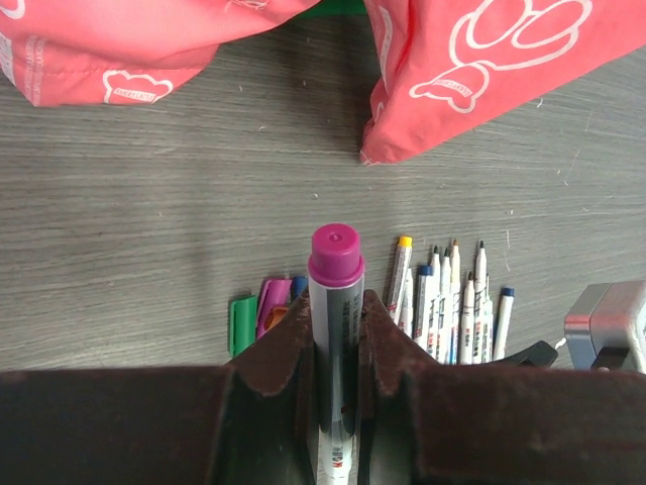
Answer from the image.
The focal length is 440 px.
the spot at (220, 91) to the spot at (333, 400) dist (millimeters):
194
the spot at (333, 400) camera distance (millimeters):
110
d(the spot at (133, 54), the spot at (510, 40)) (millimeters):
124
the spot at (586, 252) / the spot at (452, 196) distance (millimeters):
224
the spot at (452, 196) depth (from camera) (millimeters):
349
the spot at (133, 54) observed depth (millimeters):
151
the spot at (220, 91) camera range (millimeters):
247
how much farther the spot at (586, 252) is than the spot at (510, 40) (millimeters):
331
